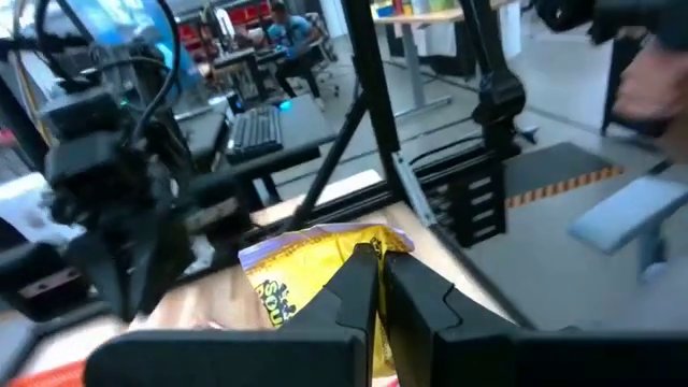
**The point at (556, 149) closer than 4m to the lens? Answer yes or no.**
Yes.

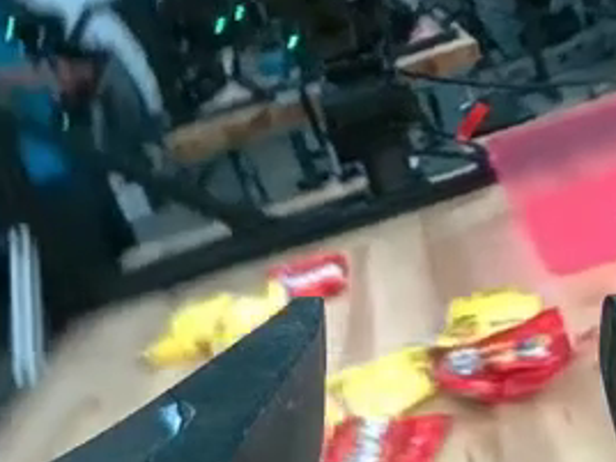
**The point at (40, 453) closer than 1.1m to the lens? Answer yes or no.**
Yes.

